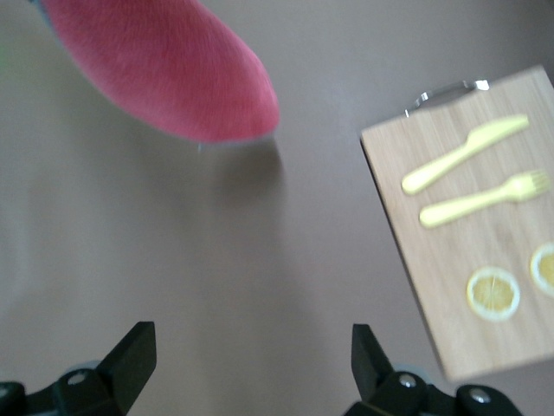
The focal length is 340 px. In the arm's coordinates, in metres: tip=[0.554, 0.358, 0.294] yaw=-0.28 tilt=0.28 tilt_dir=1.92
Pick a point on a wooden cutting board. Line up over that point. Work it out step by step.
Wooden cutting board: at (500, 236)
Spot straight below the gripper: (306, 276)
Gap right in the image: about 0.241 m
Gap up in the image: about 0.048 m
Image right, in the arm's axes = (cos(yaw), sin(yaw)) = (cos(-0.28), sin(-0.28)) = (0.961, -0.276)
Image up, in the arm's axes = (-sin(yaw), cos(yaw)) = (0.276, 0.961)
Move = gap right * image right + gap up * image up = 0.241 * (0.961, -0.276) + 0.048 * (0.276, 0.961) = (0.245, -0.020) m
New position = tip + move = (0.554, 0.358) + (0.245, -0.020) = (0.799, 0.338) m
Length of the move = sqrt(0.245^2 + (-0.020)^2) = 0.246 m
Lined up before the move (within 0.02 m)? 0.246 >= 0.02, so no
